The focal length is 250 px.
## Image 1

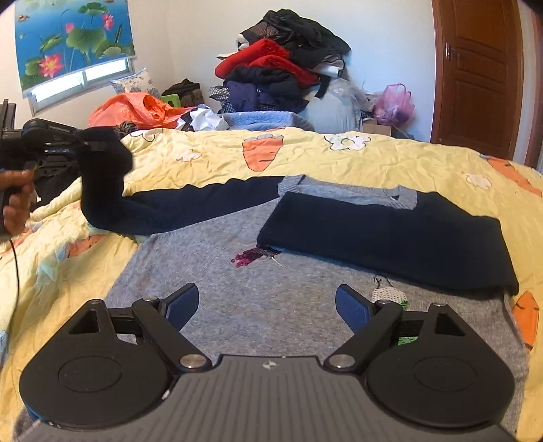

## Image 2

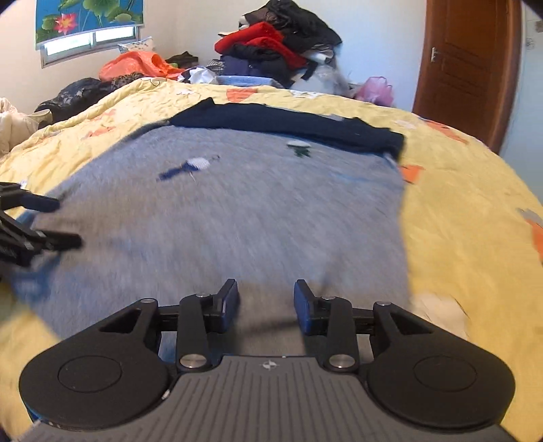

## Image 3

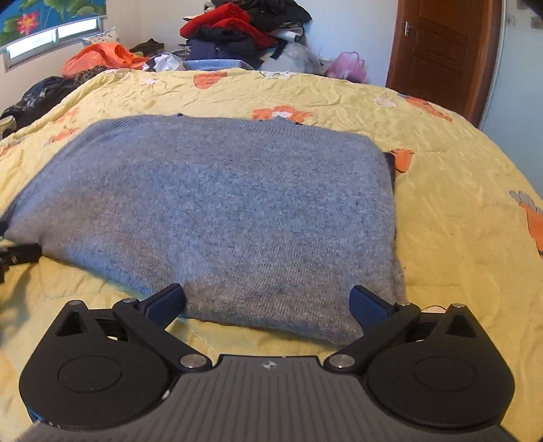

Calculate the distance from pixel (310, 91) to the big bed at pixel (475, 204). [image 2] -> Roughly 1702 mm.
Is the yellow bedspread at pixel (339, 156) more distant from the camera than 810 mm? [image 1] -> No
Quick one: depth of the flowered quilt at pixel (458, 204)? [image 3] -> About 228 mm from the camera.
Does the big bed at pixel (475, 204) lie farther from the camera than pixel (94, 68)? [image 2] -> No
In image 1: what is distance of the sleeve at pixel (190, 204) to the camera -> 373 mm from the camera.
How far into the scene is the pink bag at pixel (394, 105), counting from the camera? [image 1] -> Looks like 1510 mm.
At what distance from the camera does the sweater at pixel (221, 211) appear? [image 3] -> It's 200 mm away.
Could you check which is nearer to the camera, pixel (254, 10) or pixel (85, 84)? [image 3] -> Pixel (85, 84).
